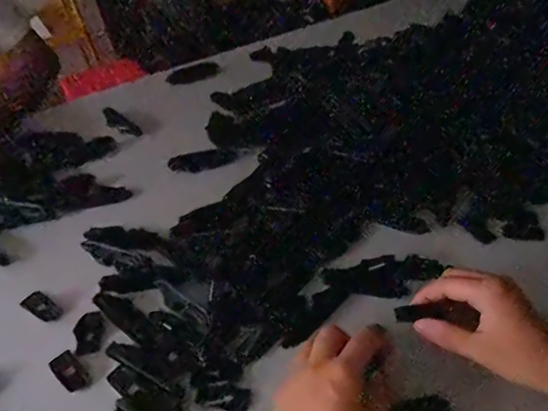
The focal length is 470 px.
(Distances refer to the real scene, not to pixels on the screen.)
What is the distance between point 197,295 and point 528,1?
350 mm

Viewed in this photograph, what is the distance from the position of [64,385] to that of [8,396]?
0.044m

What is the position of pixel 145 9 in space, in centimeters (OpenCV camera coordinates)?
(-18.0, -27.9, 70.9)

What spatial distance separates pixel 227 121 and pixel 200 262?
9.68 inches

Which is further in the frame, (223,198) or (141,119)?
(141,119)

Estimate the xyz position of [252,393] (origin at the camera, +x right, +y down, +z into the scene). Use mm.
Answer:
(-16, 150, 381)

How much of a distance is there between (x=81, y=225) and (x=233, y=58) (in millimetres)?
326

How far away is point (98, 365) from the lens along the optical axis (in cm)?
41.5

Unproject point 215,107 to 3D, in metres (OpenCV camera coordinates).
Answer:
(-0.079, -0.136, 0.675)

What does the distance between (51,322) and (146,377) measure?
4.68 inches

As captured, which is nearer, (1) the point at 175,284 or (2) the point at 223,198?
(1) the point at 175,284

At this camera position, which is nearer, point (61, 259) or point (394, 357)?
point (394, 357)

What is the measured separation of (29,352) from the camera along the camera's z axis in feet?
1.436

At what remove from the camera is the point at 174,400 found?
1.247 feet

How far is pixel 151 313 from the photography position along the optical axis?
0.441 metres

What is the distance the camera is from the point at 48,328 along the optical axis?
1.483 feet

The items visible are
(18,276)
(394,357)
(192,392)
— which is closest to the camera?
(394,357)

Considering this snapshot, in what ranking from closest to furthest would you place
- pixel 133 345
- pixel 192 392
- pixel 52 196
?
pixel 192 392 < pixel 133 345 < pixel 52 196

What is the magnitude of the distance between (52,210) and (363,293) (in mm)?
361

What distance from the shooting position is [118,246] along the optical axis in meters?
0.506

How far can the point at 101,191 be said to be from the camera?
1.899 ft

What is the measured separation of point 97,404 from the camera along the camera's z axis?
388 mm

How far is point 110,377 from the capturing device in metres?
0.404
